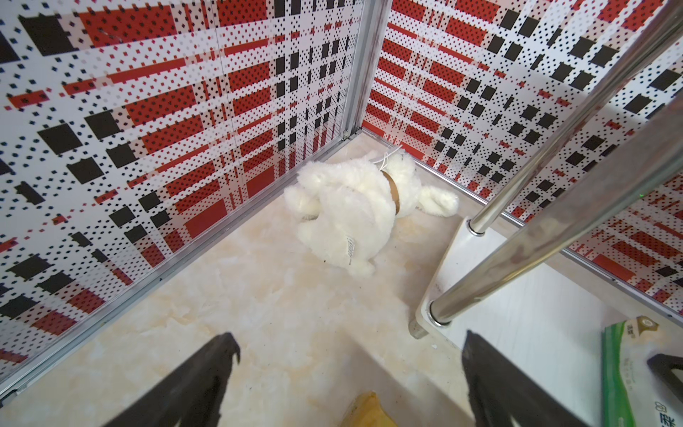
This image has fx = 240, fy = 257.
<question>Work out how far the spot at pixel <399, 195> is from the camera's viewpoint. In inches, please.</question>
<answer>Its depth is about 14.8 inches.</answer>
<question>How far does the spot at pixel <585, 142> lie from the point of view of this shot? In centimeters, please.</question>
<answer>Around 41.9 centimeters.</answer>
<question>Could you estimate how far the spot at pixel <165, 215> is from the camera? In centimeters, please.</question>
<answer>The camera is 32.9 centimeters from the spot at pixel <165, 215>.</answer>
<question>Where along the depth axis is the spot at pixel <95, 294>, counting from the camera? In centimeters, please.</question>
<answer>Approximately 30.2 centimeters.</answer>
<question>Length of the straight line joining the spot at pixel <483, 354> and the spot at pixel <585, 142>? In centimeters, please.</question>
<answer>My estimate is 53.1 centimeters.</answer>
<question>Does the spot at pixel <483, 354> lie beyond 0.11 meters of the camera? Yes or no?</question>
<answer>No</answer>
